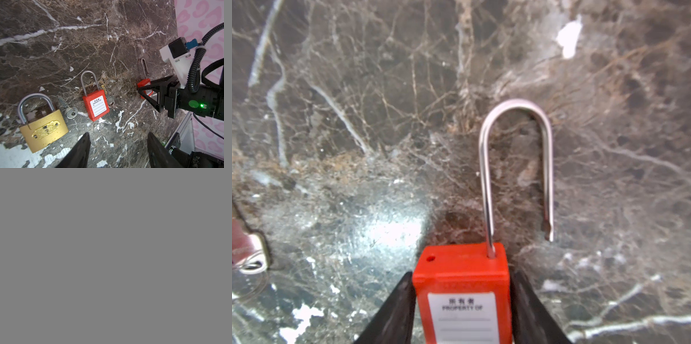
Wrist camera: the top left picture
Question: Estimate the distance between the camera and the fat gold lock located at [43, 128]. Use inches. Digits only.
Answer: 5.1

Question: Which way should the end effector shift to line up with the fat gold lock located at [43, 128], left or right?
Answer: left

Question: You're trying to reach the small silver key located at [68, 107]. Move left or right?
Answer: left

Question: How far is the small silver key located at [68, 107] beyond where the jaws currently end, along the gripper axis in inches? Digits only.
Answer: 2.7

